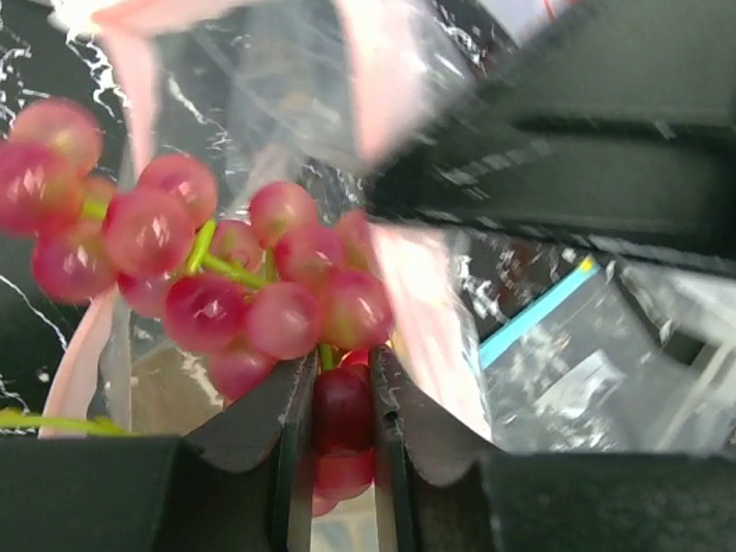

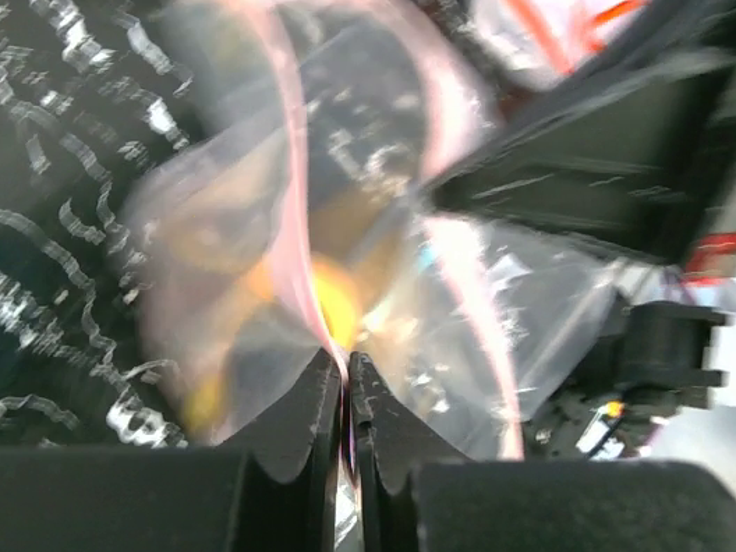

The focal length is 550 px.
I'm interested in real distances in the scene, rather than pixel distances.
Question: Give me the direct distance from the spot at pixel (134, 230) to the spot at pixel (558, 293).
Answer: Roughly 40.2 cm in a straight line.

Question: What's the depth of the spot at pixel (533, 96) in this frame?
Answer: Roughly 61.8 cm from the viewpoint.

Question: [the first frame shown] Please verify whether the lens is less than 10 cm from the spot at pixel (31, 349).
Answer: No

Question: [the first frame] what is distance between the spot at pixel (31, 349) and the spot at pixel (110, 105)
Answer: Looks like 18.6 cm.

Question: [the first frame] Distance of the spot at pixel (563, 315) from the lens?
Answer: The camera is 46.2 cm from the spot at pixel (563, 315).

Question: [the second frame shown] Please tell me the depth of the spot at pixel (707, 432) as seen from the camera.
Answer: Approximately 59.2 cm.

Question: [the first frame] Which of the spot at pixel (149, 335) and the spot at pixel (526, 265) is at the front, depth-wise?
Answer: It looks like the spot at pixel (149, 335) is nearer.

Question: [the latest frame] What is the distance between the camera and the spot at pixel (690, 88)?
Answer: Estimated at 15.5 cm.

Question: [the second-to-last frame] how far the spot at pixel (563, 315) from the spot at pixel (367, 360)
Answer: About 37.3 cm.

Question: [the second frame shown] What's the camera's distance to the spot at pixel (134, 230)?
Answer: 43.0 cm.

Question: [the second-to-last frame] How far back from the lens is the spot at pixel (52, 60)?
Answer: Maybe 38.9 cm.

